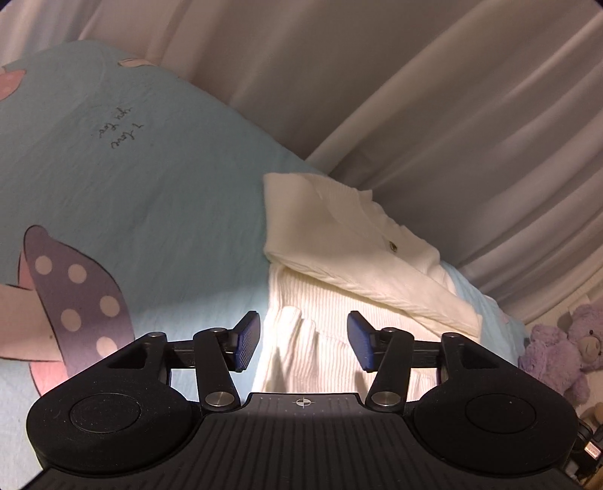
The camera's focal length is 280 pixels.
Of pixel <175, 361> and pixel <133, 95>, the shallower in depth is pixel <175, 361>.
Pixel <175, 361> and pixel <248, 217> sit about 214 mm from each other.
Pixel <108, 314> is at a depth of 150 mm.
